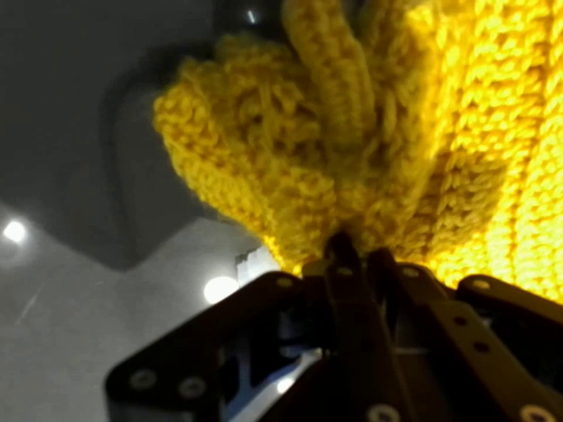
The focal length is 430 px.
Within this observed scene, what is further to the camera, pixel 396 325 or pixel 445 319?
pixel 396 325

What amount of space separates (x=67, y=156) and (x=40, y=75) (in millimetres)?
30

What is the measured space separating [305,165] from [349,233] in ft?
0.101

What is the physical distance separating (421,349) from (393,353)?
0.018 meters

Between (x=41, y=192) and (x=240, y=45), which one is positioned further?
(x=41, y=192)

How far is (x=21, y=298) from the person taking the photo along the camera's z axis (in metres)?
0.191

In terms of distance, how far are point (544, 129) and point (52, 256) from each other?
201 mm

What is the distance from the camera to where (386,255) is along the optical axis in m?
0.142

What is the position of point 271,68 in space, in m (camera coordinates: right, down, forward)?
(-0.003, -0.047, 0.140)

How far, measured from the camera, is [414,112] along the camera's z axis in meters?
0.142

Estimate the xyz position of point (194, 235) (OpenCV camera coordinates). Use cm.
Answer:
(-3.7, 1.1, 18.2)

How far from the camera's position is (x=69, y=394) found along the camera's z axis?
0.731 feet

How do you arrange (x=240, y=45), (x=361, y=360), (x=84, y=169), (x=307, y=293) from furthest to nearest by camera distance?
(x=84, y=169), (x=240, y=45), (x=307, y=293), (x=361, y=360)

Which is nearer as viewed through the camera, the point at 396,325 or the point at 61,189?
the point at 396,325

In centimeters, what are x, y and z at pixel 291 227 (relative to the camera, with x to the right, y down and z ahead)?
(0.3, 0.6, 15.2)

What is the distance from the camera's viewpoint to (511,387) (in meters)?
0.075

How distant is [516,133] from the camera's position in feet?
0.525

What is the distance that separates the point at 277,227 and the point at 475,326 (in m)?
0.075

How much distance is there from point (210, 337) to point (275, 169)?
0.217 feet

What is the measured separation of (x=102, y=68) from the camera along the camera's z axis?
0.484 ft

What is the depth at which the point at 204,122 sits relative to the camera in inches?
5.75

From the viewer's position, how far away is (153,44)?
145 mm

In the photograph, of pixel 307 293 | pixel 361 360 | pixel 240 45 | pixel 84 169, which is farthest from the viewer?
pixel 84 169
